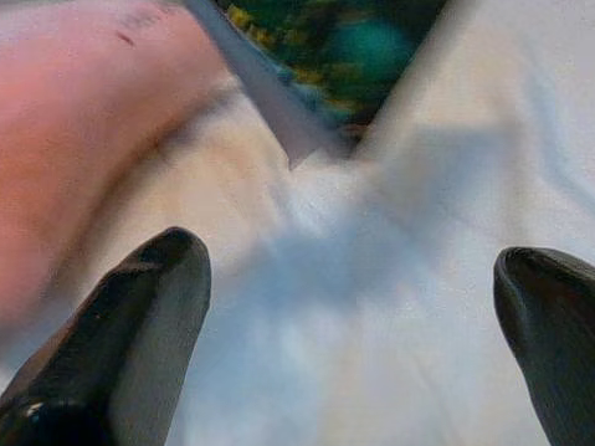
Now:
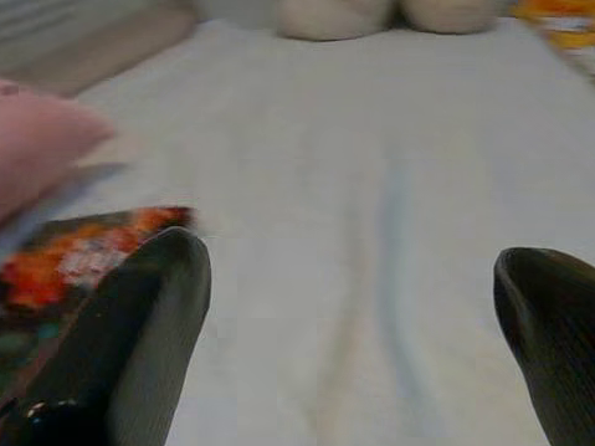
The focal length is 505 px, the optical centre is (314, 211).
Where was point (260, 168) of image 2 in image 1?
hidden
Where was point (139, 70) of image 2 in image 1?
hidden
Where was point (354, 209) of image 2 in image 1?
[500, 99]
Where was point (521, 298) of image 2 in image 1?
on the gripper
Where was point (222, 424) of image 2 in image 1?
[428, 270]
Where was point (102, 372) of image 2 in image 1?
on the gripper
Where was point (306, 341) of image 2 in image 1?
[489, 203]
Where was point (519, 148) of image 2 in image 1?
out of view
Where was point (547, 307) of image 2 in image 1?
on the gripper
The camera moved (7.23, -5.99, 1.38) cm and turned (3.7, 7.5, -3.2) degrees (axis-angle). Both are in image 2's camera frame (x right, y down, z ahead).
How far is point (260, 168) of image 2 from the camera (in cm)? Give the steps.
Same point in image 1: hidden, so can't triangulate
Depth by eye ≈ 52.8 cm
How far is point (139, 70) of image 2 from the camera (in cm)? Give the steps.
Same point in image 1: hidden, so can't triangulate
Depth by eye ≈ 88.3 cm
